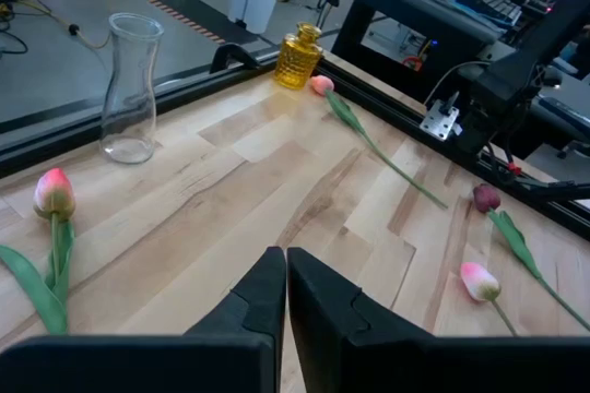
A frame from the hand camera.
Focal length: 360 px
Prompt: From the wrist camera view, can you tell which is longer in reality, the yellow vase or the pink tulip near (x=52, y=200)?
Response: yellow vase

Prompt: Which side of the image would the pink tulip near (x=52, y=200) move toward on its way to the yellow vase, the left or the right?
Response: right

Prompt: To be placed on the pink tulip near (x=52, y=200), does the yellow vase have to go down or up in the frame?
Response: down

